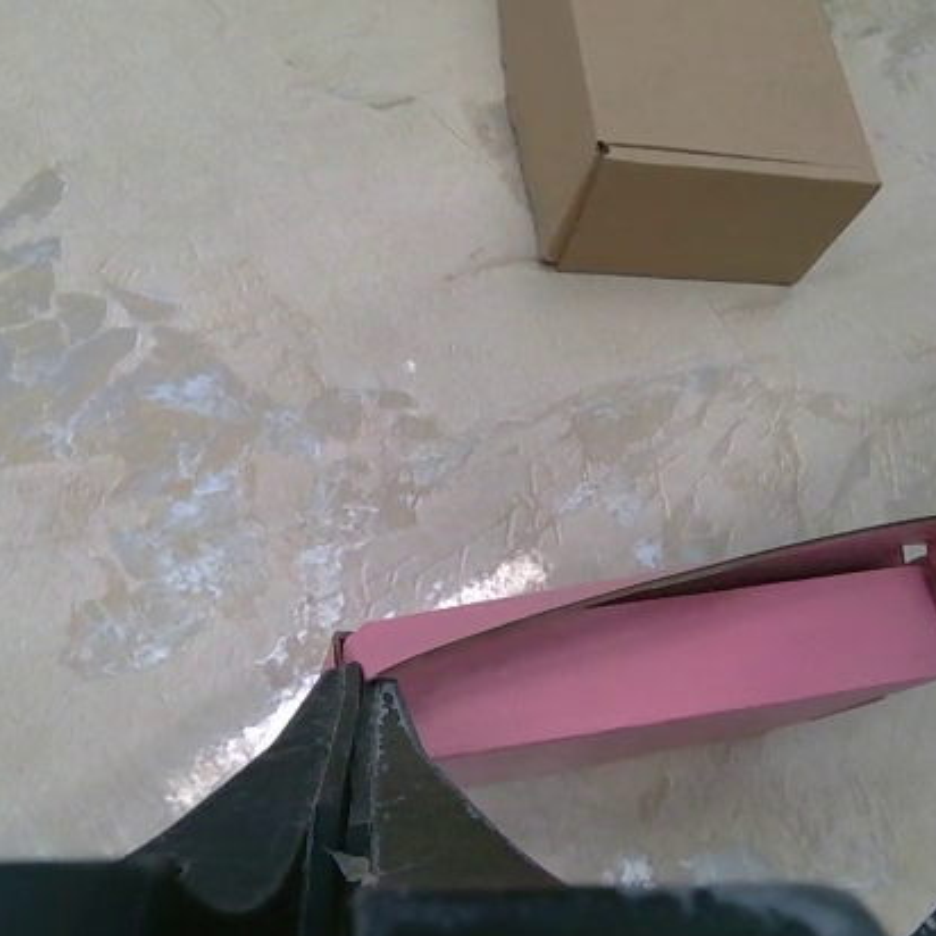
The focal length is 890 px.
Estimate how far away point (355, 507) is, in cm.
25.9
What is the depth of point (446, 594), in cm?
25.3
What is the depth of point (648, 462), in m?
0.280
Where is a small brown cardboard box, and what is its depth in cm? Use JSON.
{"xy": [694, 146], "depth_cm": 26.3}
